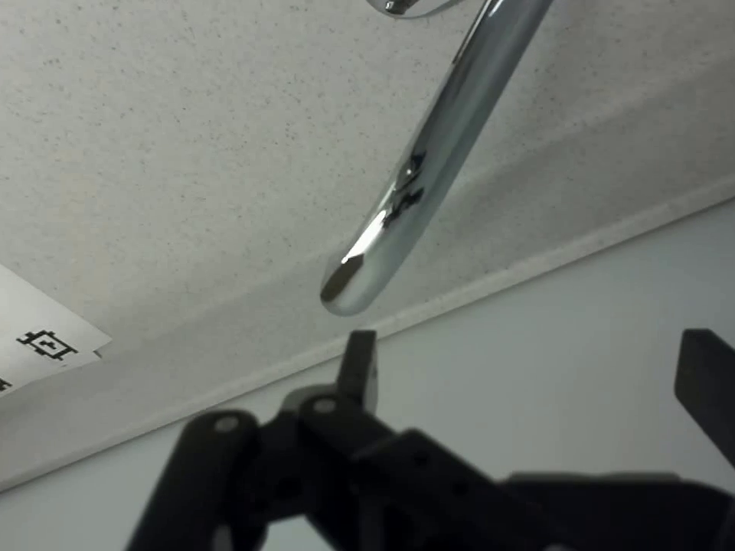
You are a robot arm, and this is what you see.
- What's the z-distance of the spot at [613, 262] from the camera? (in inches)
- 10.9 inches
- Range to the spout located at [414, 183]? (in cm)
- 24.2 centimetres
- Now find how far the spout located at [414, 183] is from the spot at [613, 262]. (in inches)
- 4.6 inches
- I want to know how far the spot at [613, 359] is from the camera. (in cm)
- 24.3 centimetres
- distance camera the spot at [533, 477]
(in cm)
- 9.7 centimetres
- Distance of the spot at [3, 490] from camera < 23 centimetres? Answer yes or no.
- No
